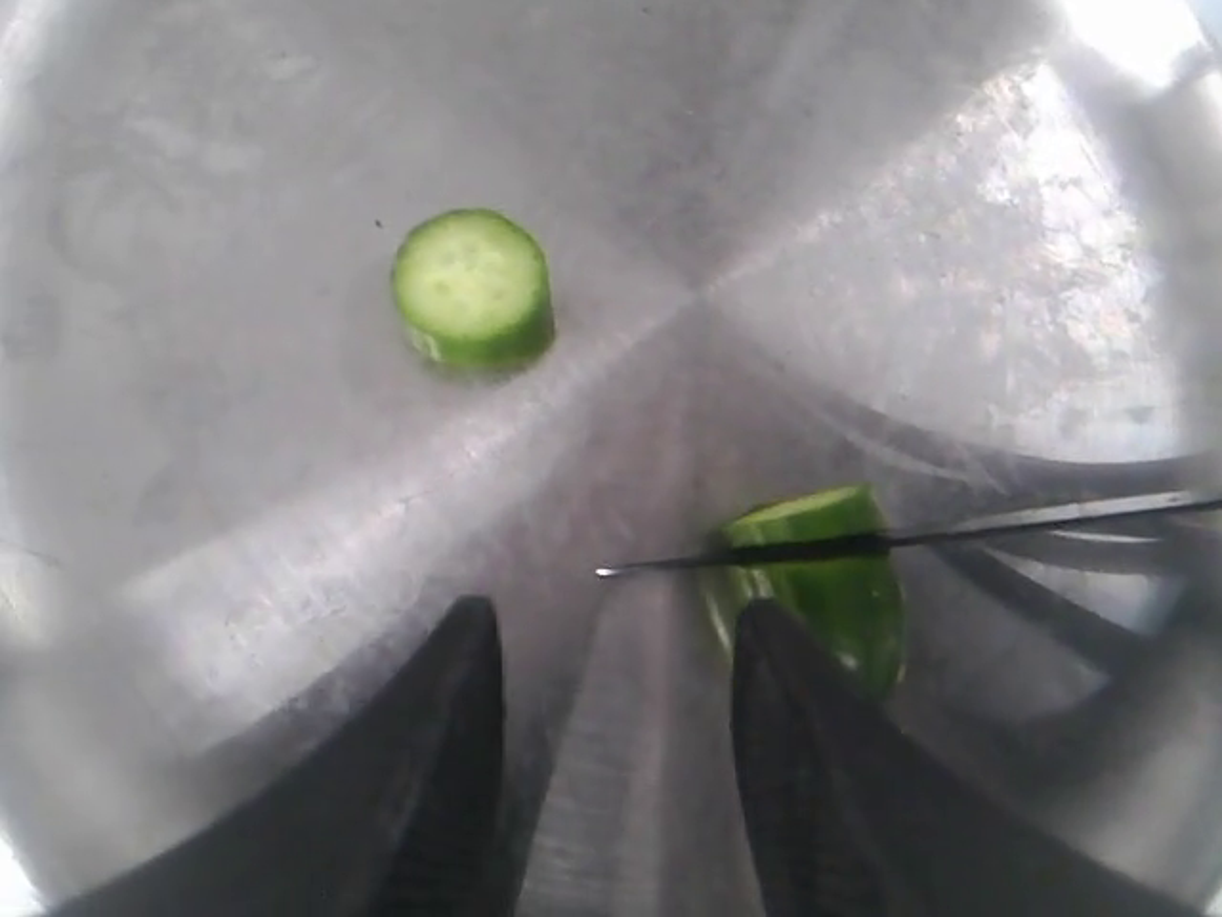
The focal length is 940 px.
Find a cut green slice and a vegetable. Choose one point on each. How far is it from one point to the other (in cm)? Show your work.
Cut green slice: at (472, 285), depth ≈ 15.0 cm
Vegetable: at (825, 587), depth ≈ 14.1 cm
Difference across the image ≈ 7.1 cm
Depth difference = 15.0 - 14.1 = 0.9 cm
Distance = √(difference across the image² + depth difference²) = √(7.1² + 0.9²) = 7.2 cm
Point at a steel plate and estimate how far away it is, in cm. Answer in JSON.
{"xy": [212, 497], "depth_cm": 14.1}
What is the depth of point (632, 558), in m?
0.151
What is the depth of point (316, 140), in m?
0.163
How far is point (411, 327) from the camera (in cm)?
14.7
